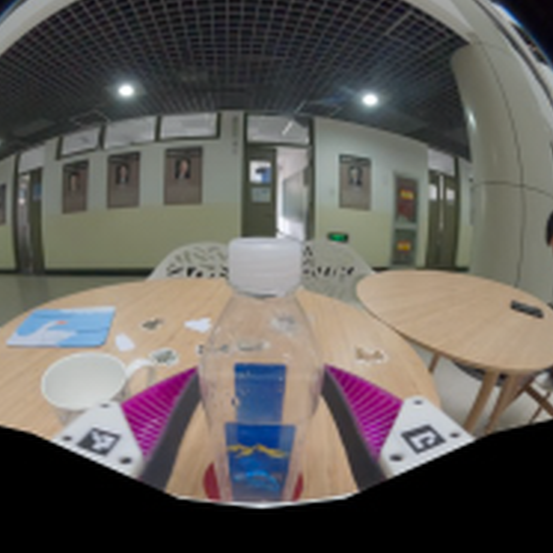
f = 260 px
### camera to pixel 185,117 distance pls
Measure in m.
3.999 m.

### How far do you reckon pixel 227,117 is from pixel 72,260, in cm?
roughly 421.6 cm

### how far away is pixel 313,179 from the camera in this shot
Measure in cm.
I'd say 510.4 cm.

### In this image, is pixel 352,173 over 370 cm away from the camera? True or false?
true

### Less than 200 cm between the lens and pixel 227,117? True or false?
false

